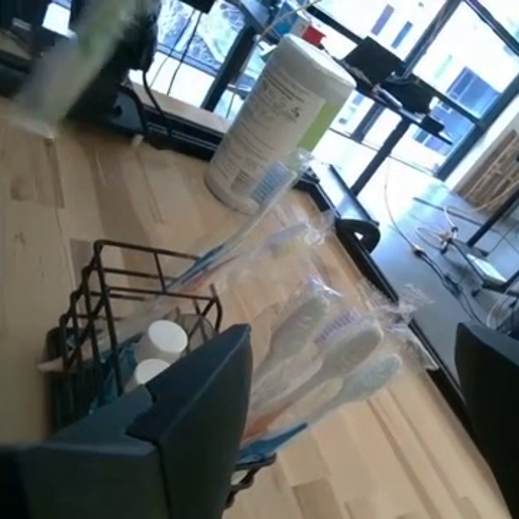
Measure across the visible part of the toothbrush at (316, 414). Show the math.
True span ≈ 8.5 cm
Opposite edges: (254, 457), (399, 358)
Span in the image = √((399 − 254)² + (457 − 358)²) = 176 px
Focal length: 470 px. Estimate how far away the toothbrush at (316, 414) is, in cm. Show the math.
Distance from the camera = focal length × true span / span in the image = 470 × 8.5 / 176 = 22.7 cm
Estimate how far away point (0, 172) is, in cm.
41.8
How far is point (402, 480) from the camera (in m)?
0.422
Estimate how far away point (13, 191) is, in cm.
41.0
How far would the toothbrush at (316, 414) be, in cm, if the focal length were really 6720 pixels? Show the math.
Distance from the camera = focal length × true span / span in the image = 6720 × 8.5 / 176 = 324.5 cm
